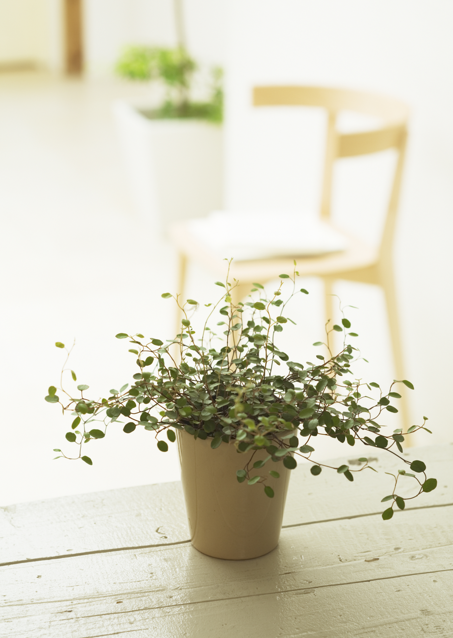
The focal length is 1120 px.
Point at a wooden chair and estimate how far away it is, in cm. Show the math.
Pixel: (357, 249)
Edges: (326, 318), (357, 91)
Size in the image = sqrt((357 - 326)**2 + (318 - 91)**2) = 229 px
Actual size ~ 45.8 cm
Depth = focal length * actual size / size in the image = 1120 * 45.8 / 229 = 224.0 cm
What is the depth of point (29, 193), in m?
4.081
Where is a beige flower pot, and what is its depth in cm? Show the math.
Pixel: (229, 499)
Edges: (180, 430), (263, 553)
Size in the image = sqrt((263 - 180)**2 + (553 - 430)**2) = 148 px
Actual size ~ 18.3 cm
Depth = focal length * actual size / size in the image = 1120 * 18.3 / 148 = 138.5 cm
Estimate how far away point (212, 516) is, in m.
1.382
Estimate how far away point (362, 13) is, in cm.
245.6
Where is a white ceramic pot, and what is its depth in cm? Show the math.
Pixel: (171, 166)
Edges: (122, 101), (205, 215)
Size in the image = sqrt((205 - 122)**2 + (215 - 101)**2) = 141 px
Actual size ~ 45.9 cm
Depth = focal length * actual size / size in the image = 1120 * 45.9 / 141 = 364.6 cm
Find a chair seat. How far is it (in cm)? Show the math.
Pixel: (270, 245)
Edges: (172, 239), (377, 252)
Size in the image = sqrt((377 - 172)**2 + (252 - 239)**2) = 205 px
Actual size ~ 40.9 cm
Depth = focal length * actual size / size in the image = 1120 * 40.9 / 205 = 223.5 cm
